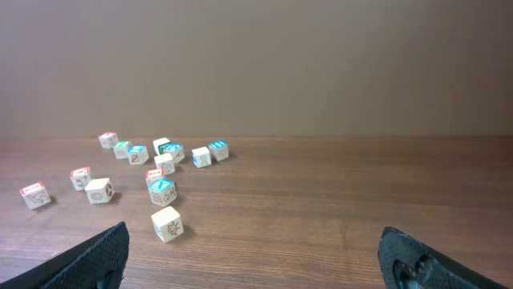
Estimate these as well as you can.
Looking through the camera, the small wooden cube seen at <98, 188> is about 425 mm away.
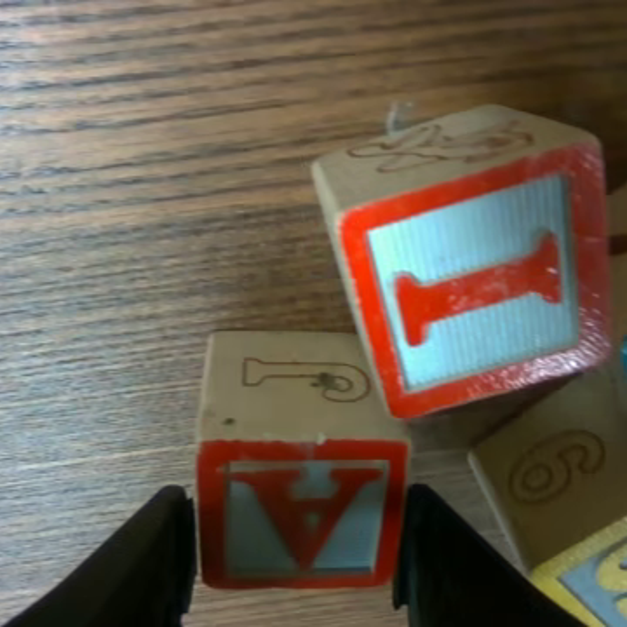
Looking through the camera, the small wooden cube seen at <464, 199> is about 61 mm away.
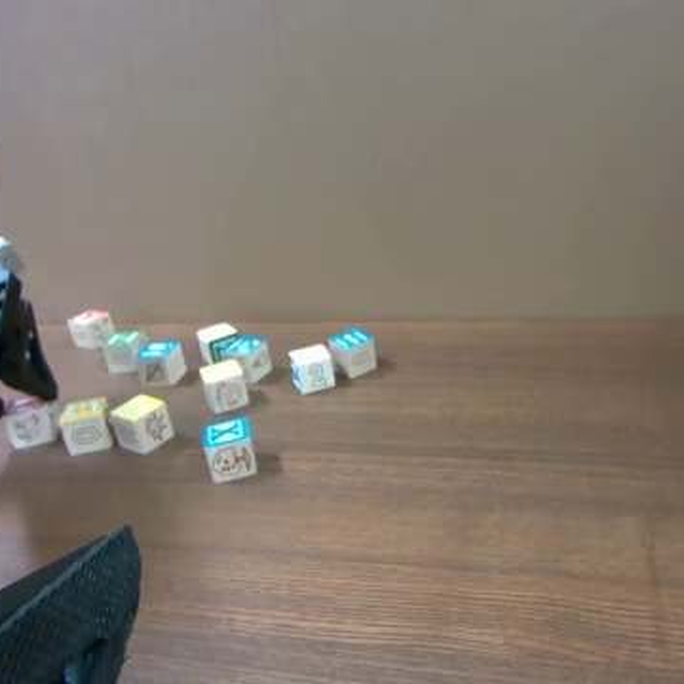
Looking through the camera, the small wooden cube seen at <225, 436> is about 417 mm away.
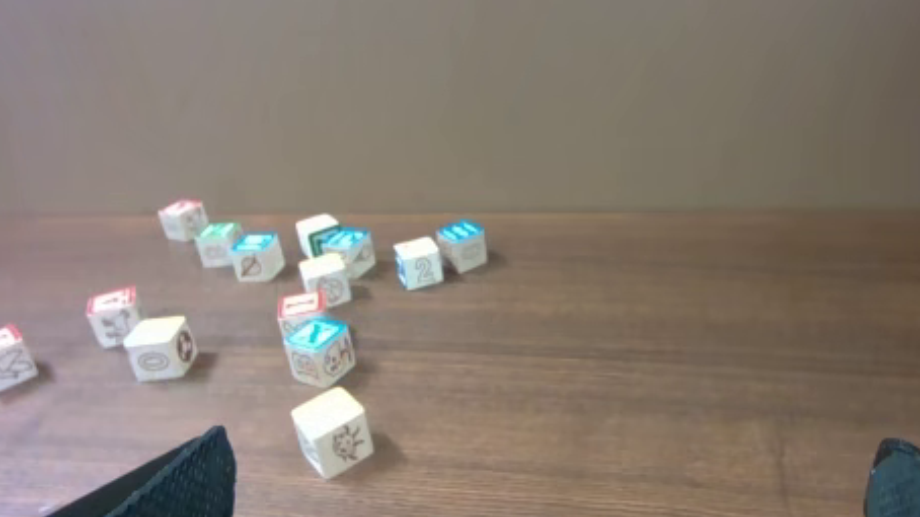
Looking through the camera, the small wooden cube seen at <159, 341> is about 426 mm away.
